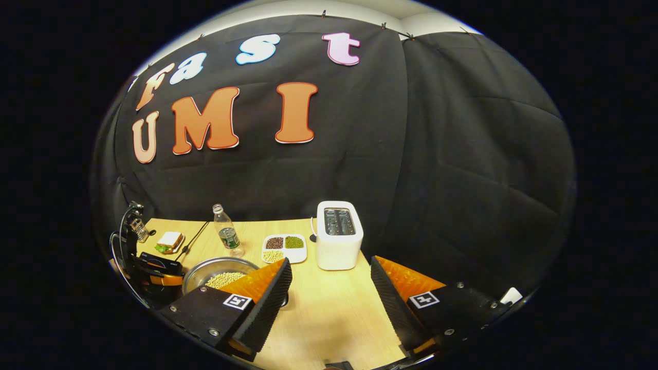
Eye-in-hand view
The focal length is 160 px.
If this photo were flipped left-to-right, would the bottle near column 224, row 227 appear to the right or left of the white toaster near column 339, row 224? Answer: right
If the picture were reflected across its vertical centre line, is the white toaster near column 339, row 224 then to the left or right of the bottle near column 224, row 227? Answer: left
